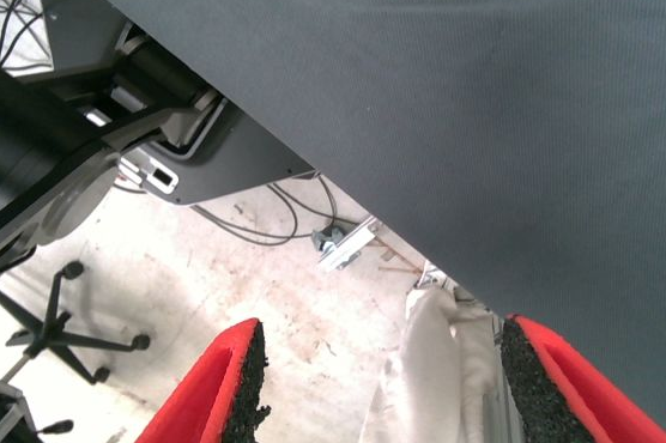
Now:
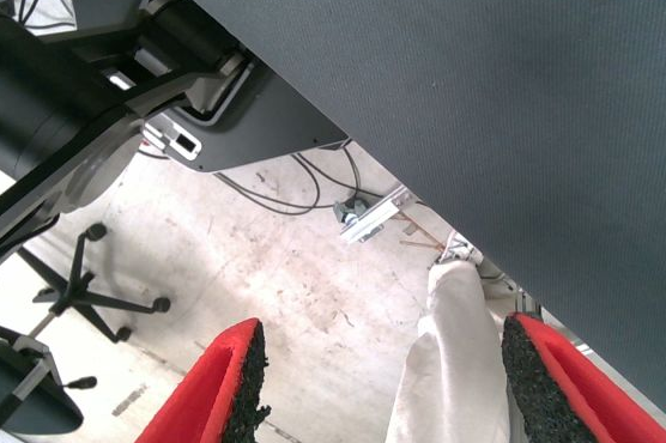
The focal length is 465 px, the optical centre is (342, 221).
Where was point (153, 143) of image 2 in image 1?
[130, 177]
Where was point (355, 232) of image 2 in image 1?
[333, 260]
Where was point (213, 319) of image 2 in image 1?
[194, 354]
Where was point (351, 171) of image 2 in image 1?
[327, 200]
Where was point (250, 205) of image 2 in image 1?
[229, 237]
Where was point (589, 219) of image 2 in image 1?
[513, 222]
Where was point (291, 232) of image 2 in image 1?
[270, 263]
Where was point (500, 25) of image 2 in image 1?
[418, 58]
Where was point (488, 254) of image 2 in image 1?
[430, 258]
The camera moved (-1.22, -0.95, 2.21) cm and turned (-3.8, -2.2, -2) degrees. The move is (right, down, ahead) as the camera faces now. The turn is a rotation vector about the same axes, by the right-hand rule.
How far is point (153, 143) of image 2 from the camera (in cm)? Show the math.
In image 1: (130, 177)
Lens distortion: small
Corrected for the turn = (130, 177) rotated by (3.8, 2.2, 2) degrees = (152, 140)
Parallax in y = 140 - 143 = -3 px, too small to triangulate
Estimated depth ≈ 99.3 cm
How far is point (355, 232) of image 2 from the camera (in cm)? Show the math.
In image 1: (333, 260)
Lens distortion: small
Corrected for the turn = (333, 260) rotated by (3.8, 2.2, 2) degrees = (350, 229)
Parallax in x = 350 - 355 = -5 px, too small to triangulate
Estimated depth ≈ 129.6 cm
